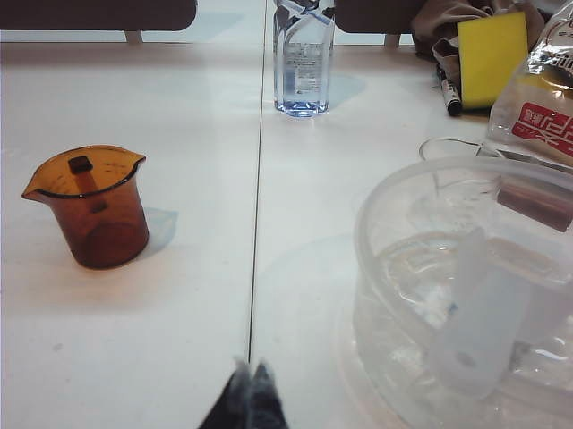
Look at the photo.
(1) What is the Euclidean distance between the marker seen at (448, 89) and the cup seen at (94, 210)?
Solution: roughly 16.3 inches
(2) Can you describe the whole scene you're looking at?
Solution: I see a white table with an amber, see-through cup on the left and a large clear tub holding some items on the right. Towards the back there is a clear bottle, and at the back right are a yellow block like a sponge, a marker and a plastic packet with a red label.
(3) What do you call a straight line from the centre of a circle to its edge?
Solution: A radius
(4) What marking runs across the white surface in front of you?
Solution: A thin dark line, like a seam, runs along the white surface away from me.
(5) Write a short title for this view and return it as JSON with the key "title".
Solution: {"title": "Amber Cup and Clear Tub on a White Table"}
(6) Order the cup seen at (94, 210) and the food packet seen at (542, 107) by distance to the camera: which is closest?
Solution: the cup
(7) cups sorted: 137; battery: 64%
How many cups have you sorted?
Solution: 137 cups
